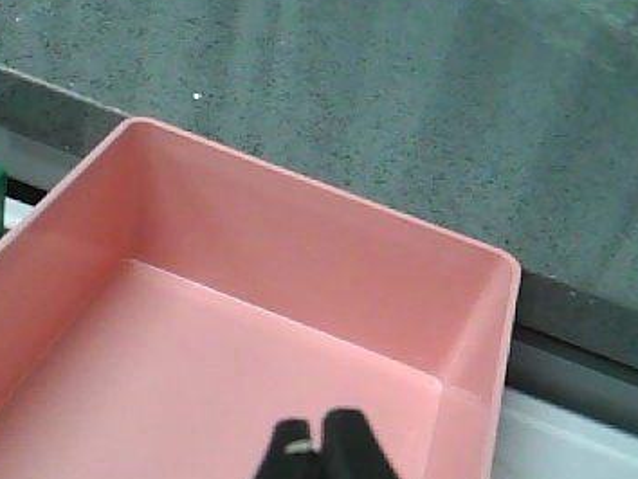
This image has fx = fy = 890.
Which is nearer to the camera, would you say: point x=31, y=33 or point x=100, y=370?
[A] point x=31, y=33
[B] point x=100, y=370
B

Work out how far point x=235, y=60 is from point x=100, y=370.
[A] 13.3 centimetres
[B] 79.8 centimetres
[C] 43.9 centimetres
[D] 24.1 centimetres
D

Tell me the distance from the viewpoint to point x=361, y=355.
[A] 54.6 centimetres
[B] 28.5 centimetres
A

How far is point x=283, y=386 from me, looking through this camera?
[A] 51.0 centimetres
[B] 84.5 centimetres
A

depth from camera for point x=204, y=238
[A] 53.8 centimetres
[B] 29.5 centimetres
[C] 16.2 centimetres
A

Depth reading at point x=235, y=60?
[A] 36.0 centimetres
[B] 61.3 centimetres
B

